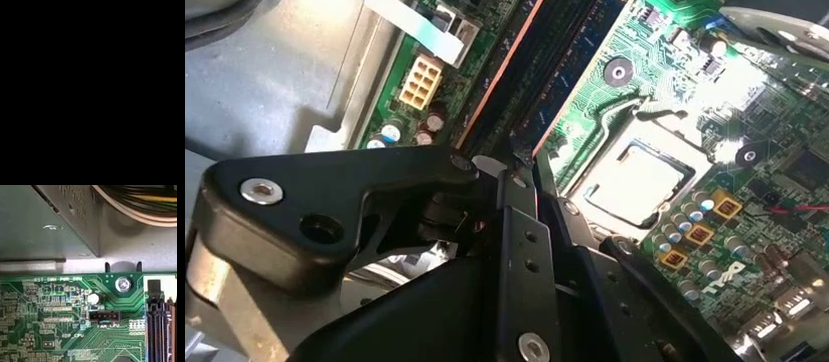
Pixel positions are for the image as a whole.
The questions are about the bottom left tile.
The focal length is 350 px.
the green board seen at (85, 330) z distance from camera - 18.1 cm
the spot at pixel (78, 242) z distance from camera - 14.6 cm
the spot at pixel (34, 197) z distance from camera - 8.7 cm
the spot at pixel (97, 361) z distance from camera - 17.8 cm
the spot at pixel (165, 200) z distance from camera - 17.8 cm
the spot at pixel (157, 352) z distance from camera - 15.3 cm
